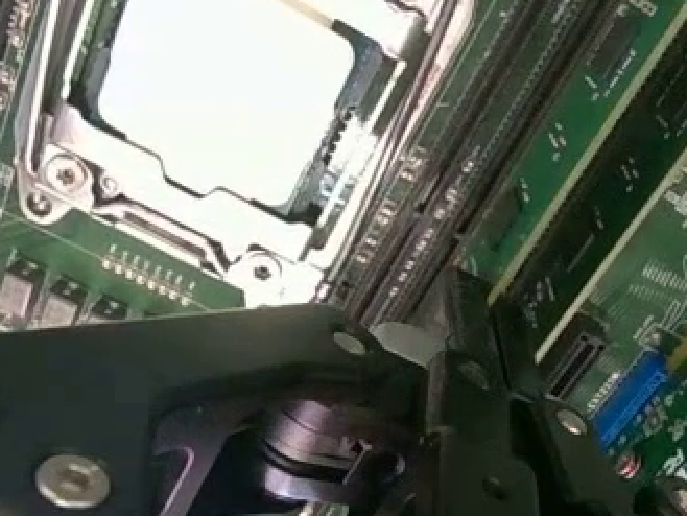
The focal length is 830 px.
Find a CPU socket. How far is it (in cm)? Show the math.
Location: (270, 30)
Endpoints: (65, 30), (422, 111)
Size in the image = √((422 − 65)² + (111 − 30)²) = 366 px
Actual size ≈ 7.2 cm
Depth = focal length × actual size ÷ size in the image = 830 × 7.2 ÷ 366 = 16.3 cm
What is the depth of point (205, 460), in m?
0.10
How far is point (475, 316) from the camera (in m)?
0.15
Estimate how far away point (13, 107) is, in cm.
17.5
